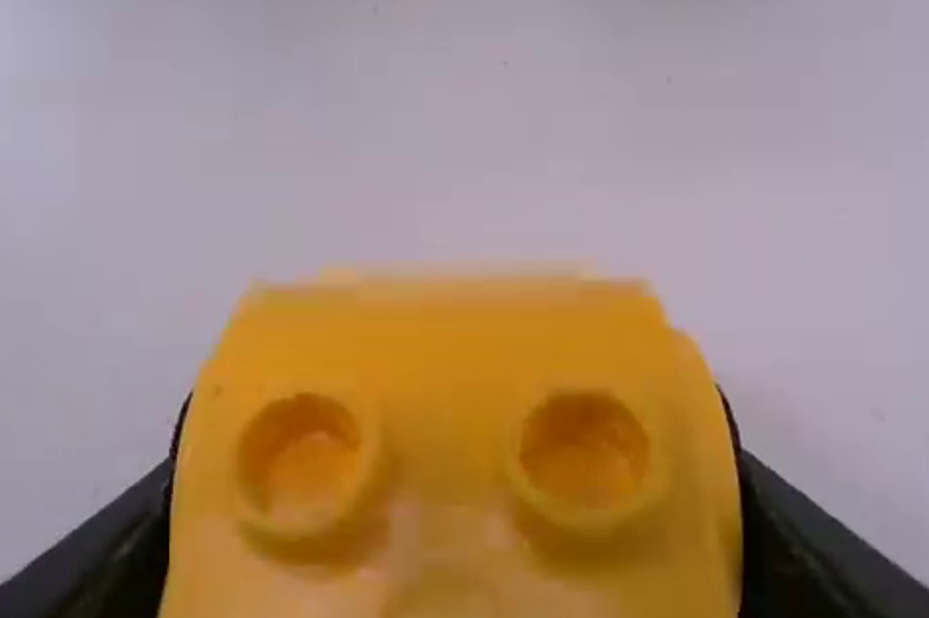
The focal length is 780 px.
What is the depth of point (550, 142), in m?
0.15
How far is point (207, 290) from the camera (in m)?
0.13
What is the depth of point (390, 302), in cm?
8.6
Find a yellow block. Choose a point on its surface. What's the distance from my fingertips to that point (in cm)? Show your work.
Where the fingertips would meet: pixel (460, 494), depth ≈ 9.5 cm
Yellow block: pixel (445, 477), depth ≈ 7.3 cm
Forward = object depth − fingertip depth = 7.3 − 9.5 = -2.2 cm
Right of the fingertips ≈ -0.2 cm
Down from the fingertips ≈ -1.0 cm
Total distance = √(forward² + right² + down²) = √((-2.2)² + (-0.2)² + (-1.0)²) = 2.4 cm
